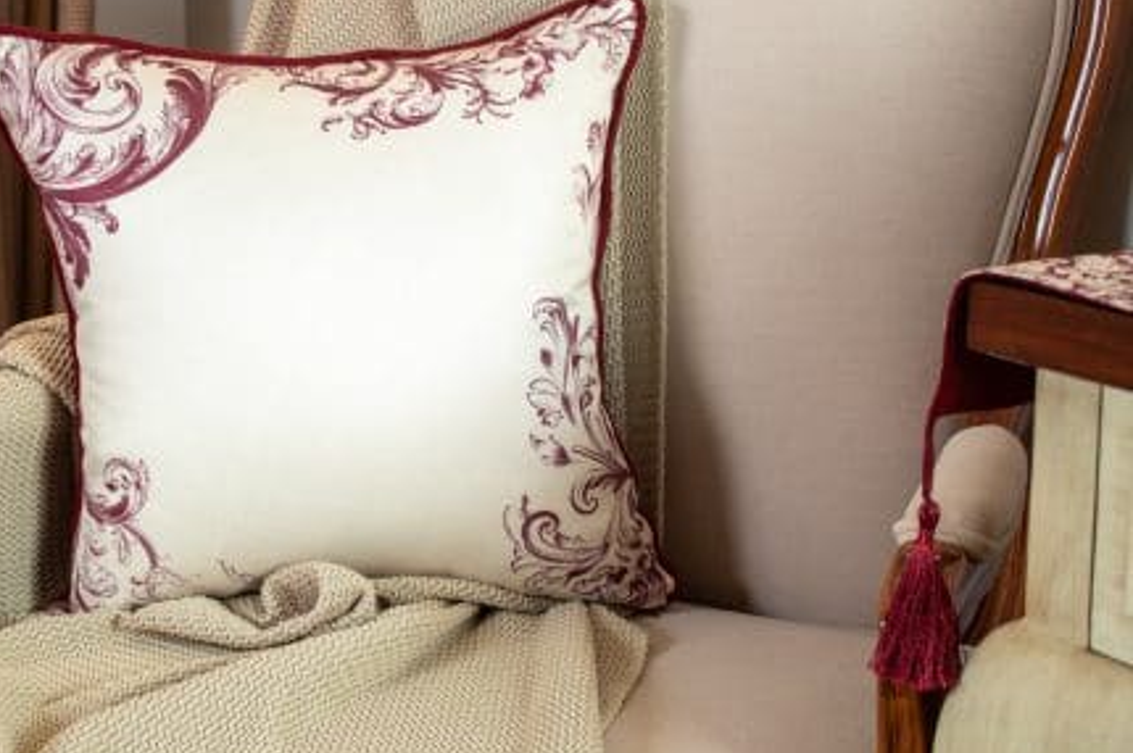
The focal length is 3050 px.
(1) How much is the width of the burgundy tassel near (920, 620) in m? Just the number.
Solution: 0.04
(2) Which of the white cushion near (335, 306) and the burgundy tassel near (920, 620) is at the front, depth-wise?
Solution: burgundy tassel
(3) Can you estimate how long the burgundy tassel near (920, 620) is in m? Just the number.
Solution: 0.11
